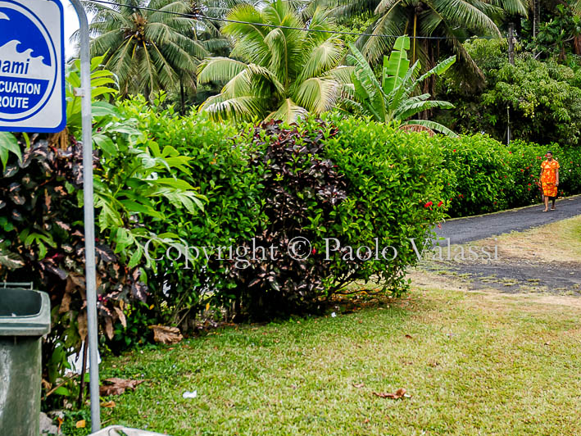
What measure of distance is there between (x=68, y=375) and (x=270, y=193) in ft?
10.0

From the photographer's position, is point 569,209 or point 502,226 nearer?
point 502,226

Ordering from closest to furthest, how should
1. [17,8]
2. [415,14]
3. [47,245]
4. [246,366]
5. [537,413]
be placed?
[17,8], [47,245], [537,413], [246,366], [415,14]

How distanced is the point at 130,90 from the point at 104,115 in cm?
3449

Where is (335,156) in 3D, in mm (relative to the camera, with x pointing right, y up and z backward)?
(497, 666, -7398)

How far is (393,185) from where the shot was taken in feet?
25.3

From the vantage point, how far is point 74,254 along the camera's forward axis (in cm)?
388

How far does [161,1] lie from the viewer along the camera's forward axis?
134 ft

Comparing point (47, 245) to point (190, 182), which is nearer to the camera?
point (47, 245)

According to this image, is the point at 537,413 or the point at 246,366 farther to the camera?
the point at 246,366

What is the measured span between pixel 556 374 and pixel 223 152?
3.60 metres

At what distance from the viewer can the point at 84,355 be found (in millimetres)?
4230

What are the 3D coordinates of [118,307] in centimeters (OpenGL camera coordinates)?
(-114, -60, -449)

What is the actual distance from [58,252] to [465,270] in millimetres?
9112

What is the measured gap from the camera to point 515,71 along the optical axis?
27.1 meters

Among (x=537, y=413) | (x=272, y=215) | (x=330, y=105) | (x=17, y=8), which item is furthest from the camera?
(x=330, y=105)

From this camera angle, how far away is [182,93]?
127 ft

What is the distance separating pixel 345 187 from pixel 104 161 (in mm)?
3553

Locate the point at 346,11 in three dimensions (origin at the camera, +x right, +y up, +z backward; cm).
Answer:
(231, 845, -2803)

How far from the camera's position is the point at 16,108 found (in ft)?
10.6

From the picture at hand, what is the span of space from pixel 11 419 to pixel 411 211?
18.6 feet

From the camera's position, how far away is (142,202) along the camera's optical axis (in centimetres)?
438

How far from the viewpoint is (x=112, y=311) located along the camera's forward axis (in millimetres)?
4278
